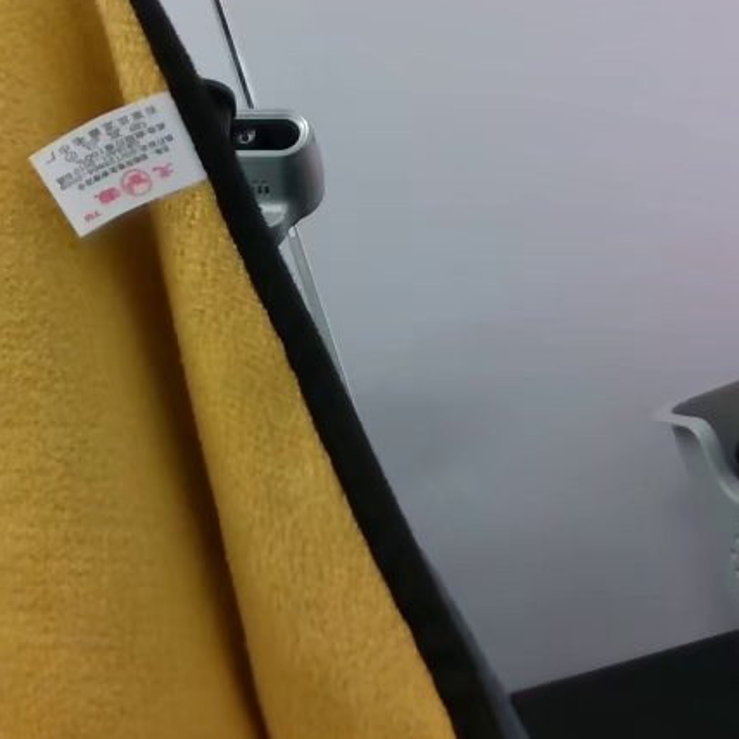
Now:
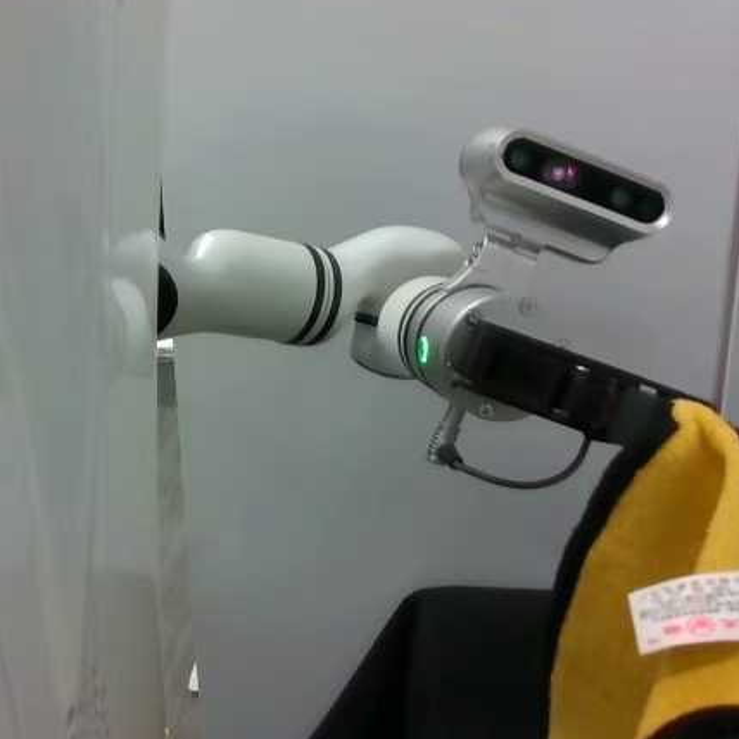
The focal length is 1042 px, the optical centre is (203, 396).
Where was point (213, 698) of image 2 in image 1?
out of view
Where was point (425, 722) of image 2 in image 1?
out of view
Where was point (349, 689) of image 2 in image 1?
out of view
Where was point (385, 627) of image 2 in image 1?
out of view
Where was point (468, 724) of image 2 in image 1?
out of view
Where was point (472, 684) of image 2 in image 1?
out of view
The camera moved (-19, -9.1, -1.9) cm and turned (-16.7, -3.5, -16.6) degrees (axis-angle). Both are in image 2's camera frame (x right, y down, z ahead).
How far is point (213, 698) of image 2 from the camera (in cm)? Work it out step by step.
Match in image 1: out of view, so can't triangulate
Depth: about 90.9 cm
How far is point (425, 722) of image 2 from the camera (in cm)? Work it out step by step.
Match in image 1: out of view, so can't triangulate
Depth: about 66.3 cm
